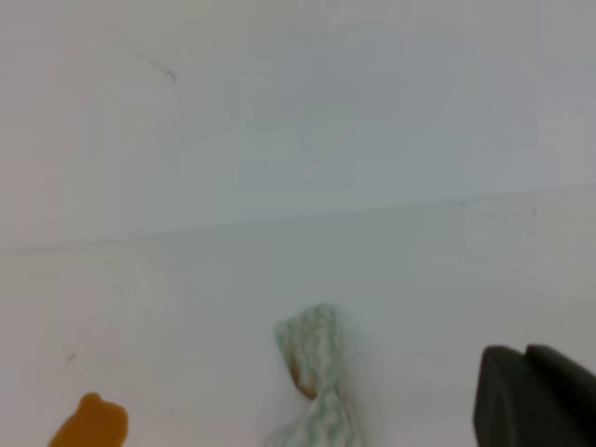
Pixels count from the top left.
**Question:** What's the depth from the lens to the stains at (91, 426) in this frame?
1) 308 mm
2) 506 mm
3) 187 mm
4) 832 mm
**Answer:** 2)

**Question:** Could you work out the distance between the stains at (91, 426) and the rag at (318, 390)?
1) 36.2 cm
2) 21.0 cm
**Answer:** 2)

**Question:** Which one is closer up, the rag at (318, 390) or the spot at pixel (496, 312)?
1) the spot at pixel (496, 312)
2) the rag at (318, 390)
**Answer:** 2)

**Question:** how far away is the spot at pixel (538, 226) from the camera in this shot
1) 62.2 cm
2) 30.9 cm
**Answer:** 1)

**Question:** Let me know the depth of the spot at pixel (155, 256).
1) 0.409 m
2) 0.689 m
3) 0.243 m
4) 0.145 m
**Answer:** 2)

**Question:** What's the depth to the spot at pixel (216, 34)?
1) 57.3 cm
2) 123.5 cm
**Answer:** 1)

